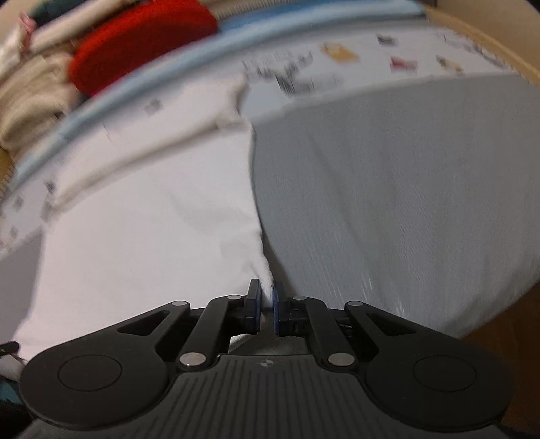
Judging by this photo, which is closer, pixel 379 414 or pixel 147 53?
pixel 379 414

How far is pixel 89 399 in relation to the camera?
0.112 feet

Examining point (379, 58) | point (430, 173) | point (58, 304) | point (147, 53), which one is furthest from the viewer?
point (147, 53)

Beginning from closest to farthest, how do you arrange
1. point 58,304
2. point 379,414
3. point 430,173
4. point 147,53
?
point 379,414 → point 430,173 → point 58,304 → point 147,53

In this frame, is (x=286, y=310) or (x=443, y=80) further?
(x=443, y=80)

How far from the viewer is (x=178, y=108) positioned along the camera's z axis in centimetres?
47.4

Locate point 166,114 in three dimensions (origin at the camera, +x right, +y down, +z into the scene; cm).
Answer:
(-22.0, -24.6, 47.6)

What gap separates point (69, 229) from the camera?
1.209 feet

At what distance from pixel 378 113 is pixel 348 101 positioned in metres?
0.055

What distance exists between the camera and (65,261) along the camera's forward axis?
0.329 meters

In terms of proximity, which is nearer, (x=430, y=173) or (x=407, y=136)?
(x=430, y=173)

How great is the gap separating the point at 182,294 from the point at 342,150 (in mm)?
258

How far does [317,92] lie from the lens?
0.385 meters

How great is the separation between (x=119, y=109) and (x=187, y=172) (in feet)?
1.602

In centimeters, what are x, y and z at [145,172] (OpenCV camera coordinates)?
(-20.1, -9.1, 37.5)

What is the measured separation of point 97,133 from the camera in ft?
1.807

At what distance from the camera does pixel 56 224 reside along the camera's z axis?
1.296 feet

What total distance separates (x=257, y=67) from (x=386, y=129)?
352 mm

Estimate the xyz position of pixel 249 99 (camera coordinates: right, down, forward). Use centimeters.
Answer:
(-3.3, -23.3, 41.8)

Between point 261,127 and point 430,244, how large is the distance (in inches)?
11.22

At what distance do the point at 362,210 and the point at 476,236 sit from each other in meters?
0.139

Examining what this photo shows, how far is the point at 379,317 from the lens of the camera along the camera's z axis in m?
0.080

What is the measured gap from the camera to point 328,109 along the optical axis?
1.162ft
